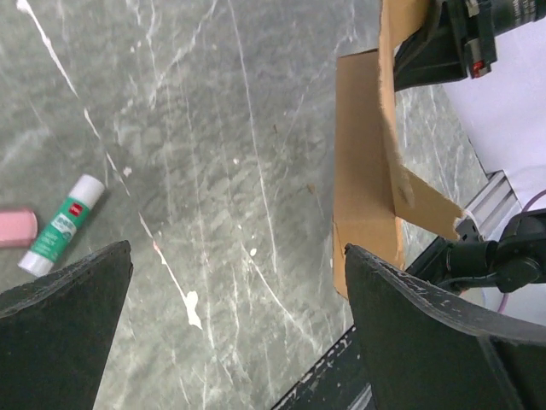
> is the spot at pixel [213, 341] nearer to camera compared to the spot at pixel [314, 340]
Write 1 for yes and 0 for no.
1
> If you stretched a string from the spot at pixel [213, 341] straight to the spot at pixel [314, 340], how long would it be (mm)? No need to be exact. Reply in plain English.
The distance separating the spot at pixel [213, 341] and the spot at pixel [314, 340] is roughly 117 mm.
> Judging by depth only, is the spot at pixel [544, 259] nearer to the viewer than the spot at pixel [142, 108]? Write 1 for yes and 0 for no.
0
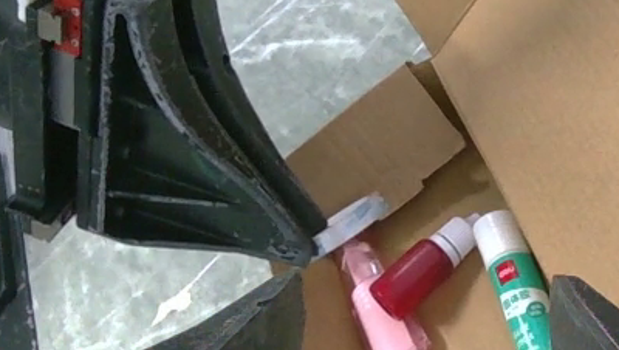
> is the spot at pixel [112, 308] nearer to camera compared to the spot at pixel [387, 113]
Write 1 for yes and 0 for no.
0
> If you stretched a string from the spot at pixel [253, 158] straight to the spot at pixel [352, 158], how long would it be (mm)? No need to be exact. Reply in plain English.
The distance separating the spot at pixel [253, 158] and the spot at pixel [352, 158] is roughly 63 mm.
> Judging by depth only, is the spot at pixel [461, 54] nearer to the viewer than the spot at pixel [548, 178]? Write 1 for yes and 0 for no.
0
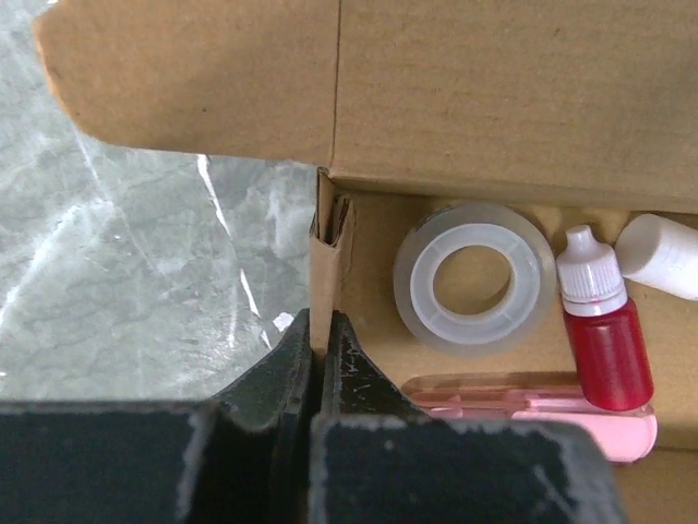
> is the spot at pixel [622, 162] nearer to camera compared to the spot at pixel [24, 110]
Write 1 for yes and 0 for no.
1
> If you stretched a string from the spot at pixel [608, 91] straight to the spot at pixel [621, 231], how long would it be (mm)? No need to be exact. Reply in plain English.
The distance separating the spot at pixel [608, 91] and the spot at pixel [621, 231] is roughly 73 mm.
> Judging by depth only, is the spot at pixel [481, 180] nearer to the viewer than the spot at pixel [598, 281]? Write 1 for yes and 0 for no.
1
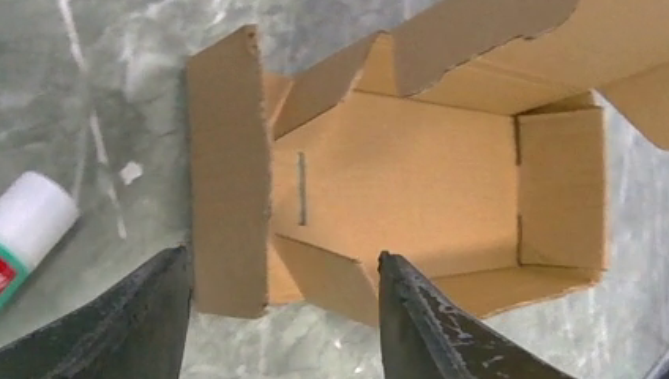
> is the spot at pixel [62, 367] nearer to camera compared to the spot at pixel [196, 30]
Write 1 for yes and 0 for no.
1
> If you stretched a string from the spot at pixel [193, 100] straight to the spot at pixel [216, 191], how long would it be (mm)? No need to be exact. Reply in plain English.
The distance separating the spot at pixel [193, 100] and the spot at pixel [216, 191] is roughly 34 mm.
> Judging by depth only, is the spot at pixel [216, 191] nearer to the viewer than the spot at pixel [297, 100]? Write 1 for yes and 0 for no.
1
